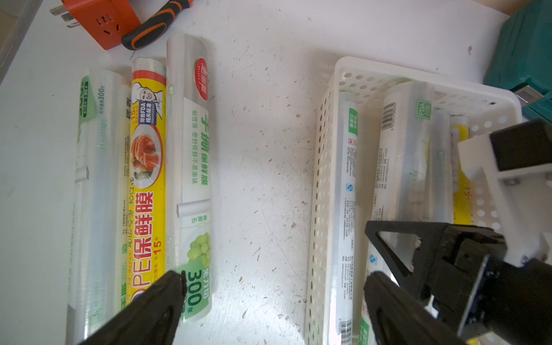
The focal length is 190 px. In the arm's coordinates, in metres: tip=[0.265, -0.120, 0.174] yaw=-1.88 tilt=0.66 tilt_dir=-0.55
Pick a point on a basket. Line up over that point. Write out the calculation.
Basket: at (491, 108)
Going straight down, the gripper lands at: (252, 234)
Offset right in the picture ~ 0.325 m
Offset up in the picture ~ 0.159 m
Picture right, in the arm's axes = (cos(yaw), sin(yaw)) = (cos(-1.88), sin(-1.88)) = (-0.304, -0.953)
Picture up, in the arm's axes = (-sin(yaw), cos(yaw)) = (0.953, -0.304)
Move = offset right * picture right + offset up * picture up = 0.325 * (-0.304, -0.953) + 0.159 * (0.953, -0.304) = (0.053, -0.358) m
Goal = tip + move = (0.265, -0.120) + (0.053, -0.358) = (0.318, -0.478) m
Length of the move = sqrt(0.053**2 + (-0.358)**2) = 0.362 m
Lined up before the move (within 0.02 m)? 0.362 >= 0.02, so no
